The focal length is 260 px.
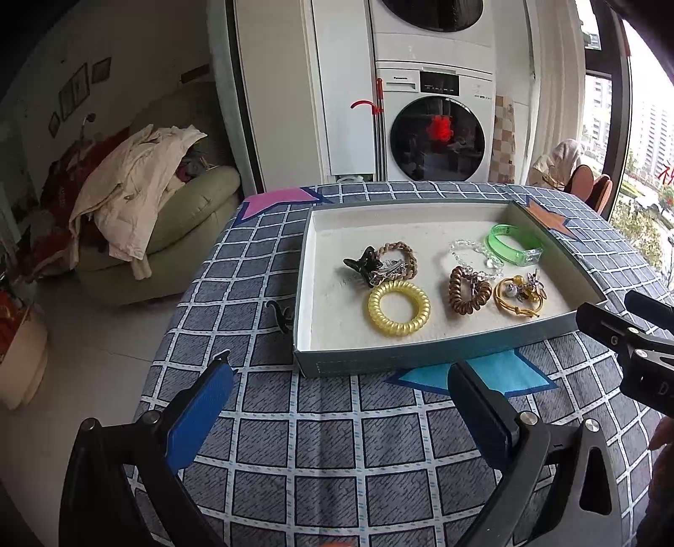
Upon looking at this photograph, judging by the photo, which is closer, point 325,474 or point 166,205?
point 325,474

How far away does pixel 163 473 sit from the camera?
0.042 metres

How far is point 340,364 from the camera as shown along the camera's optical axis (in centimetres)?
16.4

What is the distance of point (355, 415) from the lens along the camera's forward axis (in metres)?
0.156

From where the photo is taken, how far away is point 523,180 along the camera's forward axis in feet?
3.868

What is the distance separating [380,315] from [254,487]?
0.157m

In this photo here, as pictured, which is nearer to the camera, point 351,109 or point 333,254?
point 333,254

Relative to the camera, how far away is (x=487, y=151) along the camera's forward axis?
3.440 feet

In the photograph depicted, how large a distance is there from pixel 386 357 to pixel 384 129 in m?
1.199

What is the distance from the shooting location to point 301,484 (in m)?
0.122

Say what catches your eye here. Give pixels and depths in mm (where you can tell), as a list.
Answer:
- green bangle [512, 244]
- yellow coil hair tie [399, 308]
- braided tie [412, 264]
- clear bead bracelet [474, 256]
- washing machine [437, 138]: 1042 mm
- brown coil tie [468, 295]

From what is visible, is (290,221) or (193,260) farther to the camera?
(193,260)

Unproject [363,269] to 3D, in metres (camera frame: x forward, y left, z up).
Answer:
(0.234, -0.021, 0.017)

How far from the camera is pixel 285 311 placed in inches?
9.09

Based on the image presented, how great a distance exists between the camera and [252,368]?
190mm

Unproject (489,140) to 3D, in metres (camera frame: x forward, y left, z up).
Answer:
(1.012, -0.763, 0.754)

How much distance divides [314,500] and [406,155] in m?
1.319

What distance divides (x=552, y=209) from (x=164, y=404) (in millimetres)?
635
